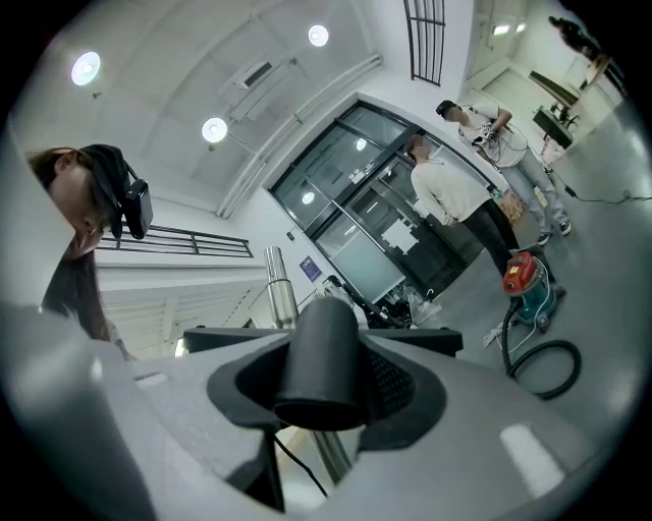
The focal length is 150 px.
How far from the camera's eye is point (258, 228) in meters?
3.47

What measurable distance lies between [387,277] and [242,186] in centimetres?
388.9

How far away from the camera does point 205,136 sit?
6.983 feet

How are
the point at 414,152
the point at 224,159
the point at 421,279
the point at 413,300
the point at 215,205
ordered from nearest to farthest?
the point at 414,152 < the point at 413,300 < the point at 421,279 < the point at 224,159 < the point at 215,205

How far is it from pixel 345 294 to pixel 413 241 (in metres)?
1.53

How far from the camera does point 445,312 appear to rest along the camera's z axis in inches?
67.49

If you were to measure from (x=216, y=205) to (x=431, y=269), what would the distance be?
5.29 m

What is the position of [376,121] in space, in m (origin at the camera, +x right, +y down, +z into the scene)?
(1.211, -3.379, 2.899)

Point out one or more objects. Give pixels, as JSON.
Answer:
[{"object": "wand", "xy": [277, 288]}]

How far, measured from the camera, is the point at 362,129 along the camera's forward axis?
3.02 metres

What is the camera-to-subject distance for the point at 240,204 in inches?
143.43

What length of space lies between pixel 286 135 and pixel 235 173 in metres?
1.65

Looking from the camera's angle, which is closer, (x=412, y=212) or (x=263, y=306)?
(x=412, y=212)

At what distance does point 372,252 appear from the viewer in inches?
111.79

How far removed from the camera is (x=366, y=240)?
2.89m

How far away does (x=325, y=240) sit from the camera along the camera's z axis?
3245mm

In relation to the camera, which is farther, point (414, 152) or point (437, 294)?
point (437, 294)

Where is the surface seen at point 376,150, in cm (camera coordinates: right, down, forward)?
(108.3, -239.6, 285.3)
